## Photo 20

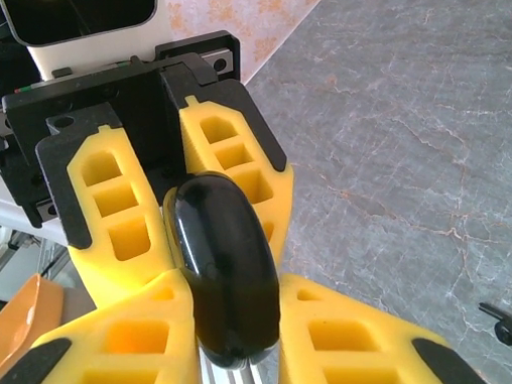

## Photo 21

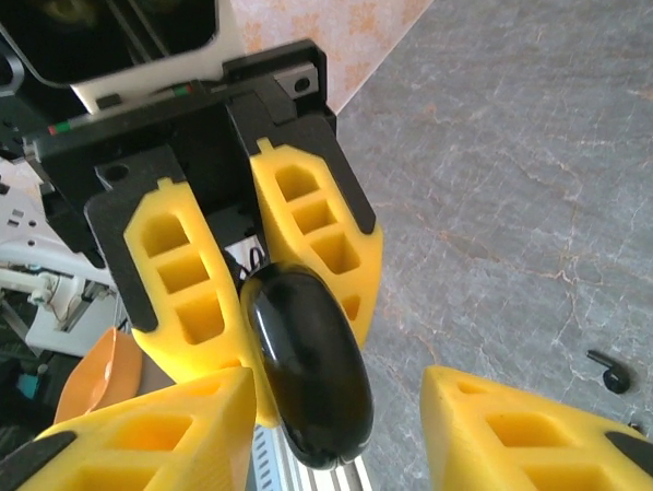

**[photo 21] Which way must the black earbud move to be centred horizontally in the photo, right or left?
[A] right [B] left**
[B] left

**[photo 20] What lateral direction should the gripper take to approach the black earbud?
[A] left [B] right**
[B] right

